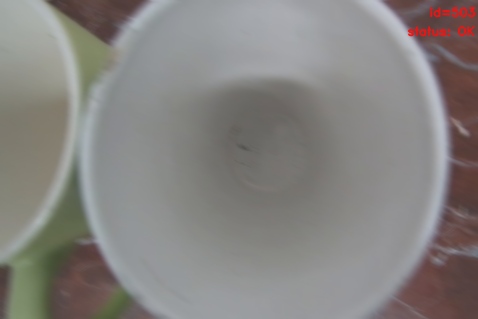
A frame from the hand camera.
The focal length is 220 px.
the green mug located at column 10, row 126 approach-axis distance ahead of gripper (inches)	1.2
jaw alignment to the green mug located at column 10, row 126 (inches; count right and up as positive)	[-4.5, 2.1]
